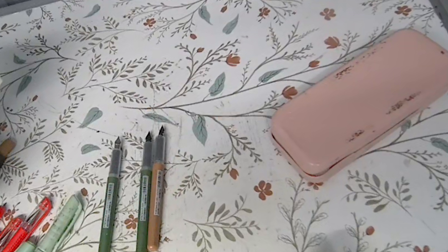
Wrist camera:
To fit around the pink case at (359, 104), the fingers should spread 7.0 centimeters.
